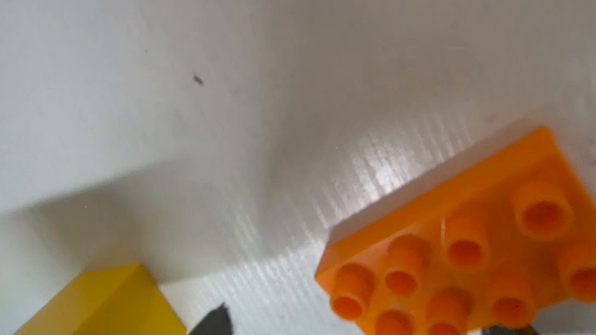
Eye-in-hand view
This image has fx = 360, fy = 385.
Query: Using the usual image convention with the origin at the top-left corner, which has a smaller row index: the orange brick at (502, 245) or the yellow brick at (106, 330)?
Result: the orange brick
Query: To keep the orange brick at (502, 245) from colliding with the yellow brick at (106, 330), which sideways direction in the image should it not be moved, right or left?
Result: left
Query: Trimming the image from the bottom edge upward, which of the yellow brick at (106, 330) or the orange brick at (502, 245) stays visible longer?
Result: the orange brick
Query: To grab the yellow brick at (106, 330) from the side while staying clear of the orange brick at (502, 245), approach from its right or left side, camera's view?
Result: left
